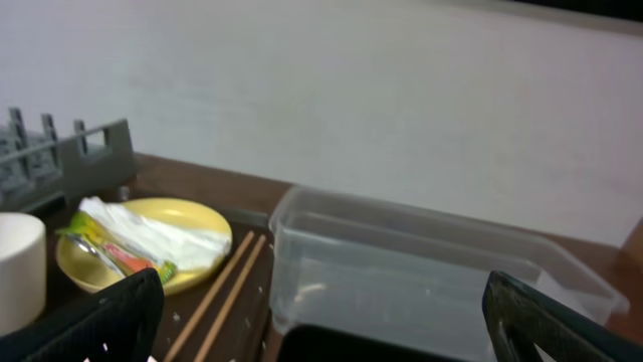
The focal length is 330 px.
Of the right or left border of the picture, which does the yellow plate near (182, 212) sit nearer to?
left

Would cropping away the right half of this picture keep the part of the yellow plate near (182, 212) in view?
yes

